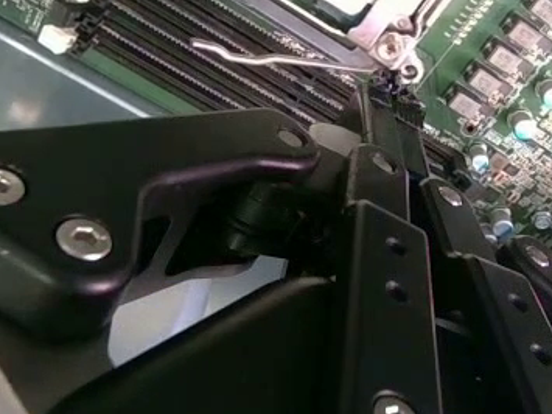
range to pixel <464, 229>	114 mm
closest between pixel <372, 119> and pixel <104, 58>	Pixel <372, 119>
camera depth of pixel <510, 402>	76 mm
